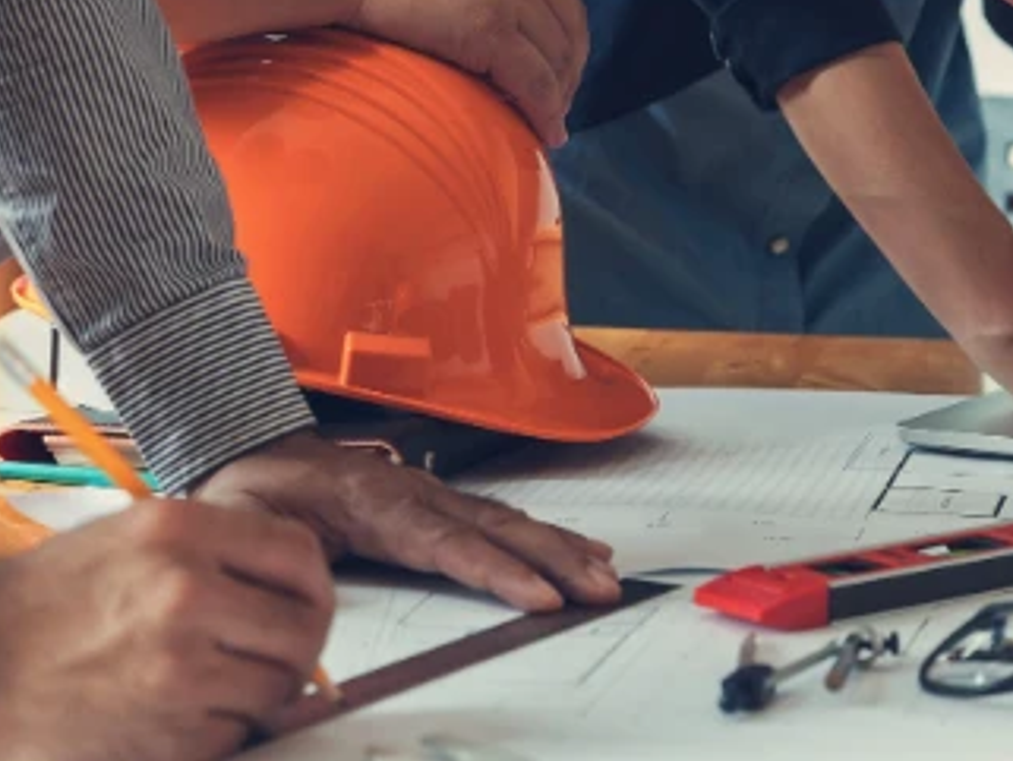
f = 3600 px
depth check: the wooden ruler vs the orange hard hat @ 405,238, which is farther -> The orange hard hat.
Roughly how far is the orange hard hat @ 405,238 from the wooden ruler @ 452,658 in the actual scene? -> 0.28 m.
